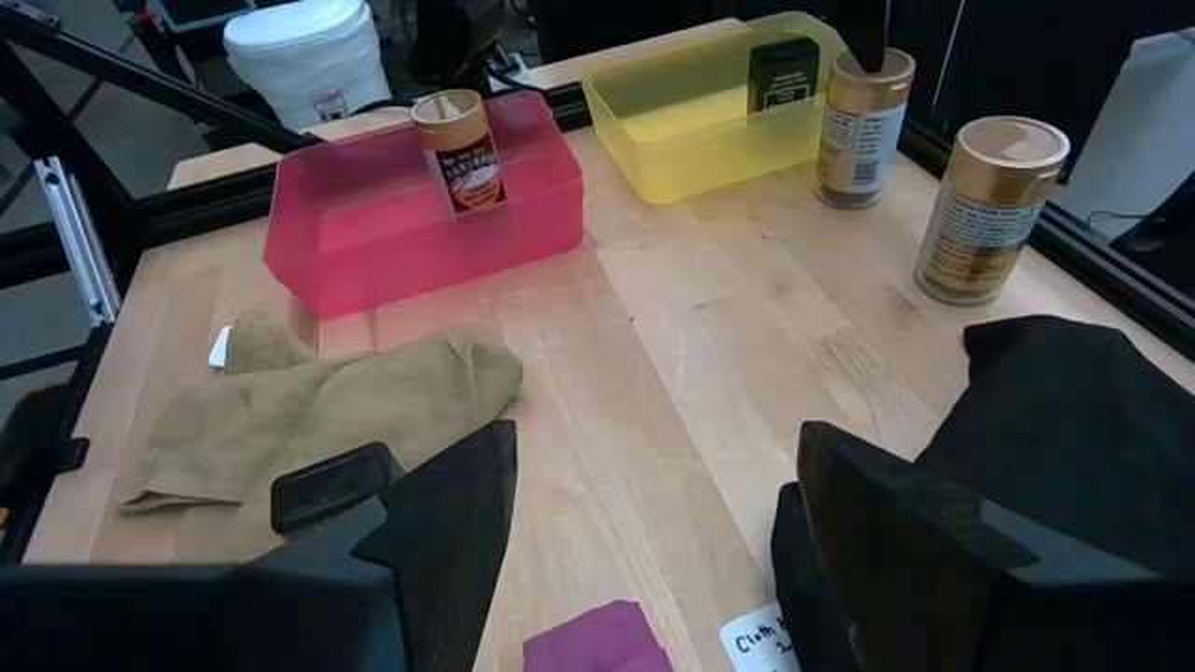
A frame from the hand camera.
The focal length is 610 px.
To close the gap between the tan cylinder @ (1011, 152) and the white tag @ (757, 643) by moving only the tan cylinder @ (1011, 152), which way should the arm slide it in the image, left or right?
Left.
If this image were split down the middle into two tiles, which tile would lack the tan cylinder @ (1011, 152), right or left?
Left.
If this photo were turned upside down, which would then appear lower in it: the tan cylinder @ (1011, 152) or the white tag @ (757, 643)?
The tan cylinder.
